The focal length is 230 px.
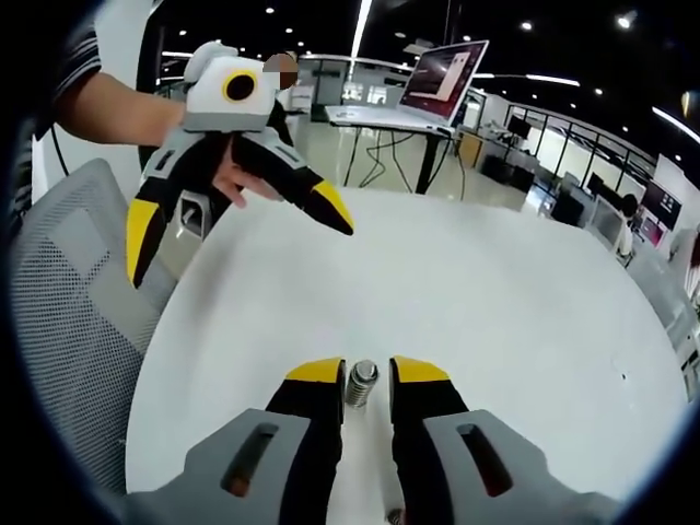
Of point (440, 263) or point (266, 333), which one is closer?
point (266, 333)

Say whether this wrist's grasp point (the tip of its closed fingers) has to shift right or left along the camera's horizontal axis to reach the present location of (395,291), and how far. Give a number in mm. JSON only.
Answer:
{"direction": "right", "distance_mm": 33}

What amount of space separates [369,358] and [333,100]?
17.729ft

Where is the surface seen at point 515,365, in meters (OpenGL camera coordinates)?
(0.155, -0.106, -0.175)

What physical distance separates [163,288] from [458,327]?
31.7 centimetres

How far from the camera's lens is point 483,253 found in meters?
0.328

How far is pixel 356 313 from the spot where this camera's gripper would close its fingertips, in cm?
8.9

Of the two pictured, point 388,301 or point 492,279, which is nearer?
point 388,301

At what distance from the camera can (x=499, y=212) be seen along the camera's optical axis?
1.593 feet

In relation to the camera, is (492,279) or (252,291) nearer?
(252,291)

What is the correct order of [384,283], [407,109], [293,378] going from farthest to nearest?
1. [407,109]
2. [384,283]
3. [293,378]

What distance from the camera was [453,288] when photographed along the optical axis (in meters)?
0.256

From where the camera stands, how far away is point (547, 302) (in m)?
0.254

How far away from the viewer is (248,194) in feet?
1.278

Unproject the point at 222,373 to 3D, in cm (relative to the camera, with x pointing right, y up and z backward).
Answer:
(-10.8, -9.0, -14.2)

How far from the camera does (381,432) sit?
5.04 inches

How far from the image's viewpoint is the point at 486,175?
4.111 m

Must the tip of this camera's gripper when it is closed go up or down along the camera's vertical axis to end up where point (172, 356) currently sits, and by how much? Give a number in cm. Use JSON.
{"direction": "down", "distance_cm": 2.2}

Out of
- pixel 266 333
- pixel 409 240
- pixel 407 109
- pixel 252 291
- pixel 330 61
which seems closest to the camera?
pixel 266 333

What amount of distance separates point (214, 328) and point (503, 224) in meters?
0.534

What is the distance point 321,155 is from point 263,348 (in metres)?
3.389

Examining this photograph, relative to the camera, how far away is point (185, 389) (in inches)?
4.74

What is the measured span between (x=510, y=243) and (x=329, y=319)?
36.3cm

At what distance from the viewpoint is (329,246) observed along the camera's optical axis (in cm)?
28.9

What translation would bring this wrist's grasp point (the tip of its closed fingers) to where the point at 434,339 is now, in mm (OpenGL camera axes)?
(65, -12, -72)

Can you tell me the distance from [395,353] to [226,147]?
0.242 meters

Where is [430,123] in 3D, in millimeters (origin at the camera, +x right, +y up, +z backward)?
(152, 294, -423)
